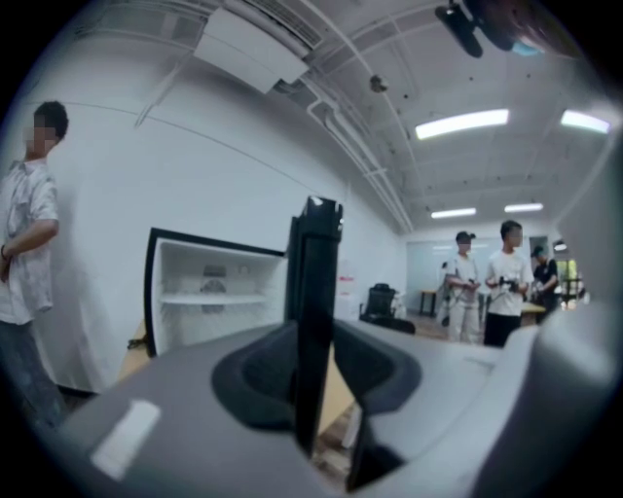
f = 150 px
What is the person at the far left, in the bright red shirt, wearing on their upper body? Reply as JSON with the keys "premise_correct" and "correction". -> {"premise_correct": false, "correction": "The person at the far left is wearing a light, whitish short-sleeved shirt, not a bright red one."}
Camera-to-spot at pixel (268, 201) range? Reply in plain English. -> Maybe 1.31 m.
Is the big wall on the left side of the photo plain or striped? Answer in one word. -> Plain
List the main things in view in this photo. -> people, open fridge, office chair, ceiling lights
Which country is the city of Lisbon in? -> Lisbon is in Portugal.
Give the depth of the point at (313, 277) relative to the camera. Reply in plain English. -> It's 0.11 m away.
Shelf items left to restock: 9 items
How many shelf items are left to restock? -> 9 items
